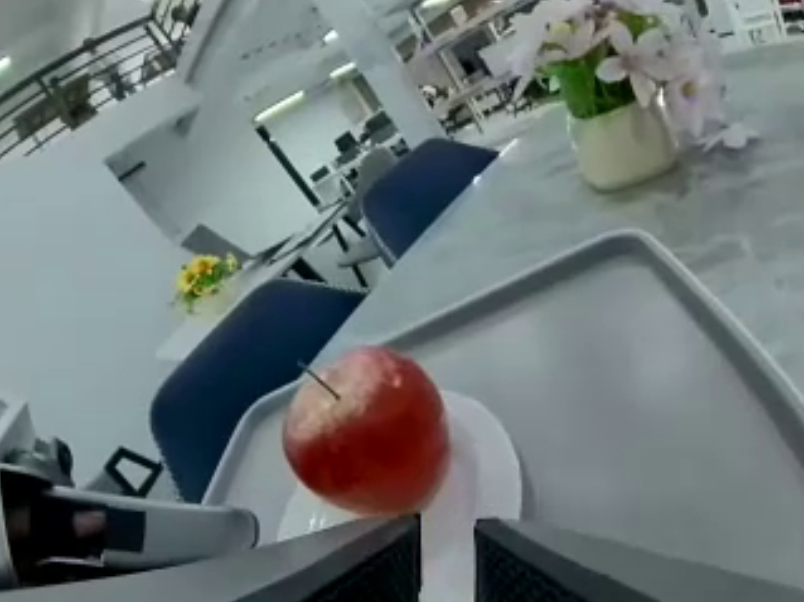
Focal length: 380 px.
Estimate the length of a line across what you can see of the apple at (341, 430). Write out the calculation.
Real size: about 7.2 cm
Edge pixels: (283, 430), (447, 430)
Size in the image = 447 - 283 = 164 px
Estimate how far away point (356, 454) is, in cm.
14.6
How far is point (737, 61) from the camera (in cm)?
47.1
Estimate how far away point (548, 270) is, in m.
0.257
